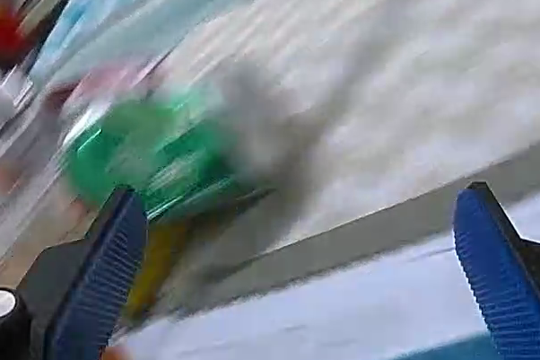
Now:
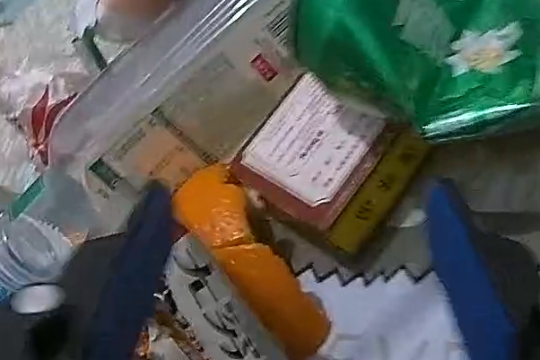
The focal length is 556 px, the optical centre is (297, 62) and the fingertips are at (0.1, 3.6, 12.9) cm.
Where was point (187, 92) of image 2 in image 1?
[35, 232]
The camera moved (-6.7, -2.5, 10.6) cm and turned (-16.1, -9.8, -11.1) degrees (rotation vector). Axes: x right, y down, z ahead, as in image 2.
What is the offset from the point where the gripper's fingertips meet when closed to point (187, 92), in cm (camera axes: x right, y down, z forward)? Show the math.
In image 1: (35, 232)
Lens distortion: too large to triangulate
Depth by eye ~ 21.4 cm
Right of the camera = (x - centre x) * depth / focal length = (187 - 297) * 21.4 / 556 = -4.2 cm
Down from the camera = (y - centre y) * depth / focal length = (92 - 62) * 21.4 / 556 = 1.2 cm
From the fingertips = (right, down, depth) - fingertips = (-4.2, 1.2, 21.4) - (0.1, 3.6, 12.9) = (-4.3, -2.4, 8.5) cm
Is that point where the fingertips would close? no
